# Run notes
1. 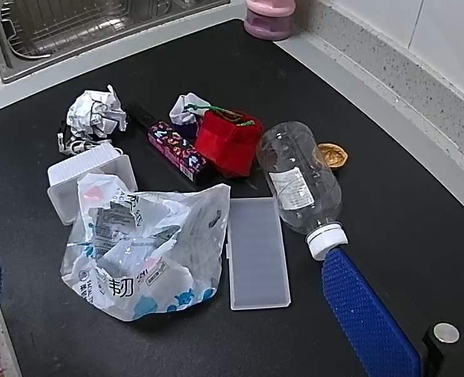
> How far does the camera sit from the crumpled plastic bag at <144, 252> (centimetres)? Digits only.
29.5
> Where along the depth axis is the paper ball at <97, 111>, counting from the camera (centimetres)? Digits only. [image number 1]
38.0
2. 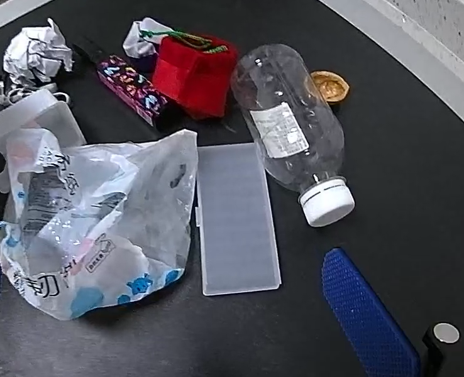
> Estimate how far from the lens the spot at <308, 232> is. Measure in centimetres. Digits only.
26.4
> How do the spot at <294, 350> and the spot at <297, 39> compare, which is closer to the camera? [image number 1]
spot at <294, 350>
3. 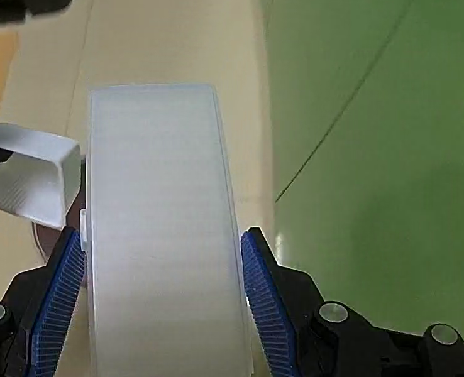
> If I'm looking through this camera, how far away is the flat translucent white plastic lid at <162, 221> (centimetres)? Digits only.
11.9
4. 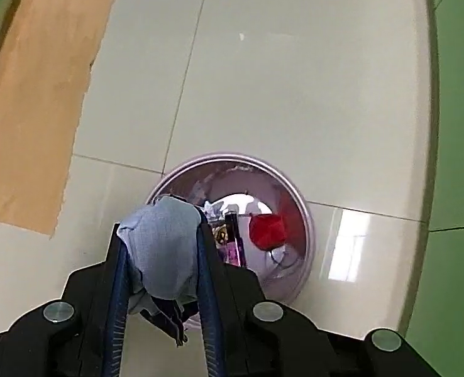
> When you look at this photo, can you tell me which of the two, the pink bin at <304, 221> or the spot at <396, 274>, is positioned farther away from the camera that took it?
spot at <396, 274>
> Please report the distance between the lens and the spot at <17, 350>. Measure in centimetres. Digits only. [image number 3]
6.7
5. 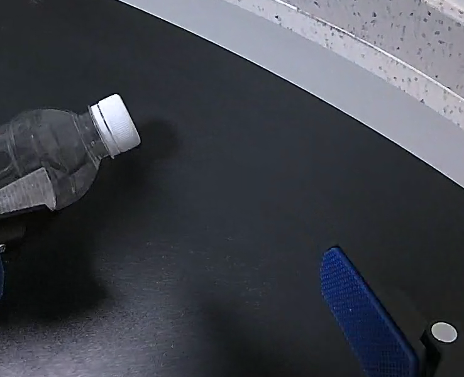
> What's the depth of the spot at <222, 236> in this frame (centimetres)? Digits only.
21.4
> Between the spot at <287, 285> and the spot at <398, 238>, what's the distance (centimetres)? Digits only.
7.0
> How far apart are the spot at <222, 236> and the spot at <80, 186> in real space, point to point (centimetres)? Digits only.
8.3
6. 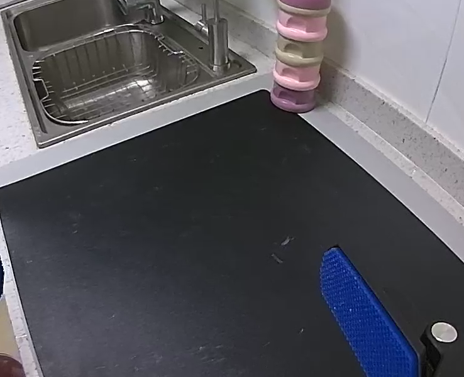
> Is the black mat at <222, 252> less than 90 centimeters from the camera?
Yes
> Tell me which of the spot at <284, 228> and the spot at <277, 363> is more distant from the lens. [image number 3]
spot at <284, 228>
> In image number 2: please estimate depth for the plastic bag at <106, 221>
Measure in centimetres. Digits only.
21.0
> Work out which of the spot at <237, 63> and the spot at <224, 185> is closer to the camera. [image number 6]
spot at <224, 185>
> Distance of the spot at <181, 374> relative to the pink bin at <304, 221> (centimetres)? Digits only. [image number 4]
37.7
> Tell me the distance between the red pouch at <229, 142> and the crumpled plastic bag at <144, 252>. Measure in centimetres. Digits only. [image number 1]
12.8
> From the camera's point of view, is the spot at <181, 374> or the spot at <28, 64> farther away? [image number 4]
spot at <28, 64>
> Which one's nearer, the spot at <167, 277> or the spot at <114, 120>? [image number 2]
spot at <167, 277>
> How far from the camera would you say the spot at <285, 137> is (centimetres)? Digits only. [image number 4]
65.9
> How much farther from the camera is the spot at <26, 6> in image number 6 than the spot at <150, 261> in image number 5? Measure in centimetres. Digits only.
74.5
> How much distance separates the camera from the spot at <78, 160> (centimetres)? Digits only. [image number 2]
21.2
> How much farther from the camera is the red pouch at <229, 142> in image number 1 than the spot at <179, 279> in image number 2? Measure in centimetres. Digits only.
10.9
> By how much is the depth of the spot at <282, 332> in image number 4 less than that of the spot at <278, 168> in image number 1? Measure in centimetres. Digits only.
26.8
